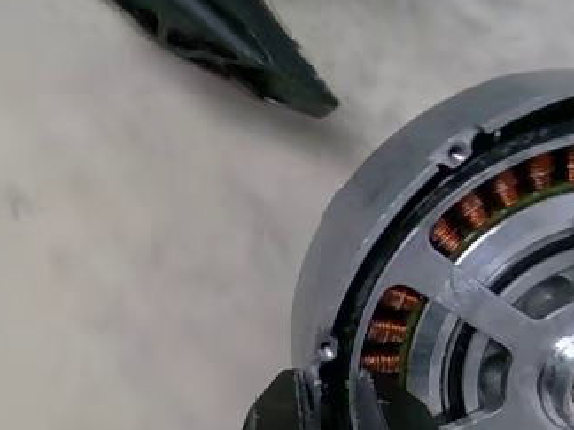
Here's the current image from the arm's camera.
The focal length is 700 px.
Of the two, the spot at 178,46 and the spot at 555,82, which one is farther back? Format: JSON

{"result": "spot at 178,46"}

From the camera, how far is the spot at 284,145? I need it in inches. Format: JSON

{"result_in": 7}

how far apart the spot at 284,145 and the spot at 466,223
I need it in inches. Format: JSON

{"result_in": 4}

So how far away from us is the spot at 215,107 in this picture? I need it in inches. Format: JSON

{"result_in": 7}

